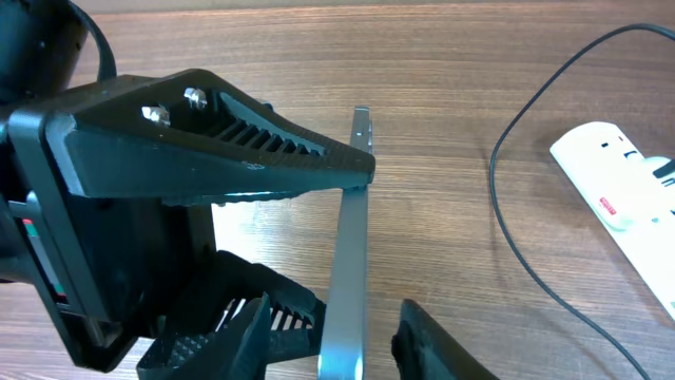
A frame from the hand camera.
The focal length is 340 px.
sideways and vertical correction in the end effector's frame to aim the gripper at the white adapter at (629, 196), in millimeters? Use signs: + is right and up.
254, -57
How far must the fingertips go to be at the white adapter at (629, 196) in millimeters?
324
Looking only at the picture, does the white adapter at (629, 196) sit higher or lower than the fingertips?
higher
